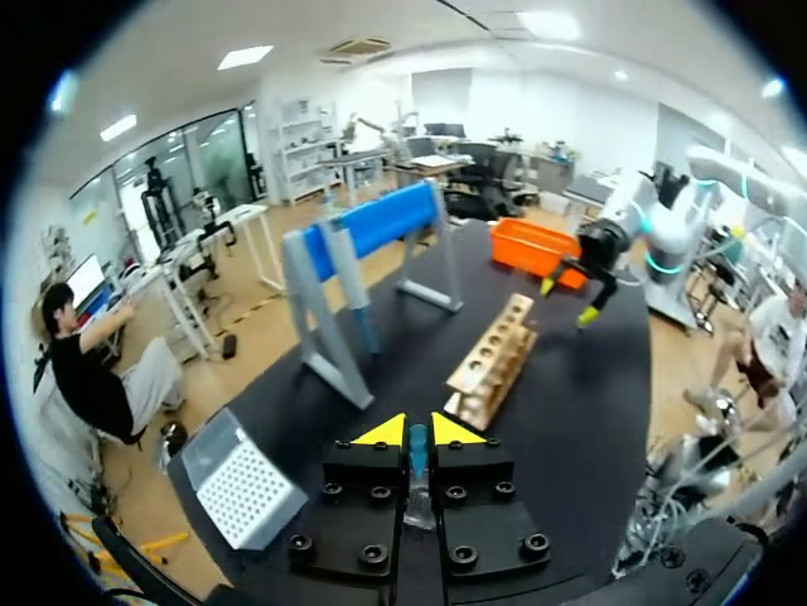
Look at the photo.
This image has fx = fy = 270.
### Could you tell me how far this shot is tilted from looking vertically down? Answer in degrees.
~51°

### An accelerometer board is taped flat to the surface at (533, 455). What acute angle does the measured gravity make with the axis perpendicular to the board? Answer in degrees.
~0°

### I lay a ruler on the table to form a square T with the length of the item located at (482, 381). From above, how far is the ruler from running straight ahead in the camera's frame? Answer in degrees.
~51°

